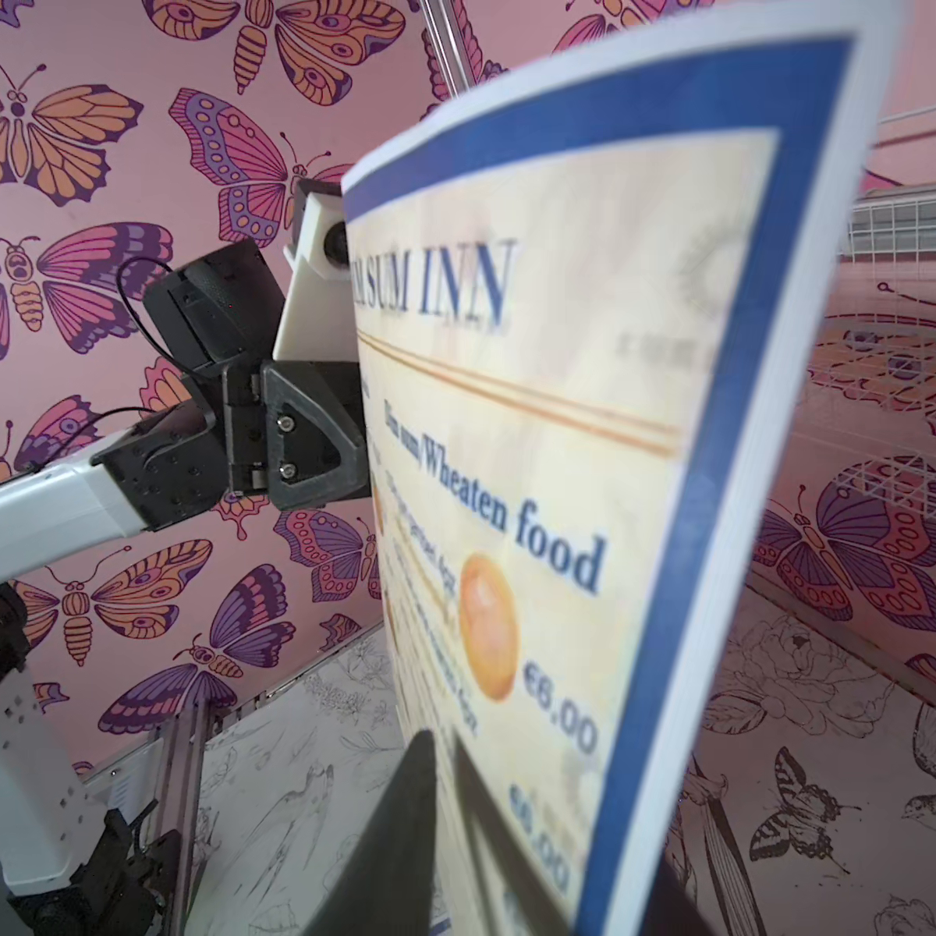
Quick sanity check: is the menu closer than 12cm to the end effector tips?
[A] No [B] Yes
[B] Yes
